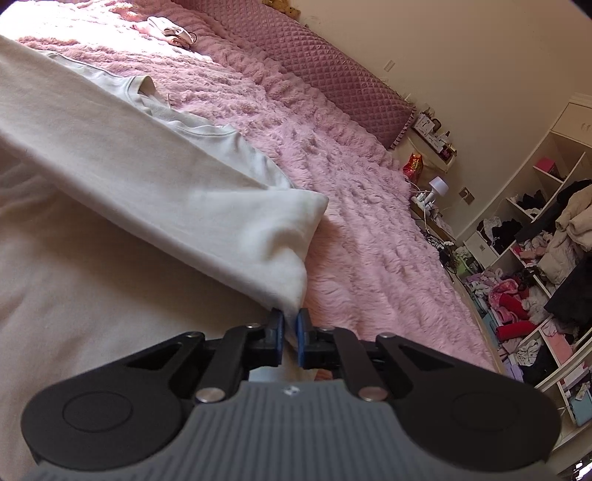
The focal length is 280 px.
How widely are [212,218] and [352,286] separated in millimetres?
174

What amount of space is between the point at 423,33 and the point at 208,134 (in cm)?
228.8

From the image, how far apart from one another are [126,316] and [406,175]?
5.934 ft

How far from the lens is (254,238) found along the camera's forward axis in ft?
0.568

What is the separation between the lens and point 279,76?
51.05 inches

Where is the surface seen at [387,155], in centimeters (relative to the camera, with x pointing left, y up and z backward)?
(-53.2, 52.0, -142.2)

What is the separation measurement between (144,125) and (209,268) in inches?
5.47

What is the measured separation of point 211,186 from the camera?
0.654 feet

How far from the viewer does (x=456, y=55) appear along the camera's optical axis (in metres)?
1.549

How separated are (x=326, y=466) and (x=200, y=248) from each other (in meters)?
0.122

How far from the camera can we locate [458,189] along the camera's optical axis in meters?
2.170

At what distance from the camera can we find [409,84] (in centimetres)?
177.8

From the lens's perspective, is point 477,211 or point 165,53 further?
point 477,211

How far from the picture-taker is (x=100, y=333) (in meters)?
0.100

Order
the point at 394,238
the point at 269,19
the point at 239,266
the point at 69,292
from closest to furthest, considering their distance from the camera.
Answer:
the point at 69,292, the point at 239,266, the point at 394,238, the point at 269,19

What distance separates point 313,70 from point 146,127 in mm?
1799

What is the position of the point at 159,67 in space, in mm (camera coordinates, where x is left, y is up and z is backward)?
(307, 420, -484)

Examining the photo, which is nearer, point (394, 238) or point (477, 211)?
point (394, 238)

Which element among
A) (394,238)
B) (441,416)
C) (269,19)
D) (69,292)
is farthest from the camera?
(269,19)

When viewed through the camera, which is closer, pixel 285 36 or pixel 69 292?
pixel 69 292

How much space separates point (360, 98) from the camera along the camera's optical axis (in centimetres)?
165.0

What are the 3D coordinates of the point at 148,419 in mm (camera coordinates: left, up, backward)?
(30, -36, -45)

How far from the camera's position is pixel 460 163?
80.23 inches
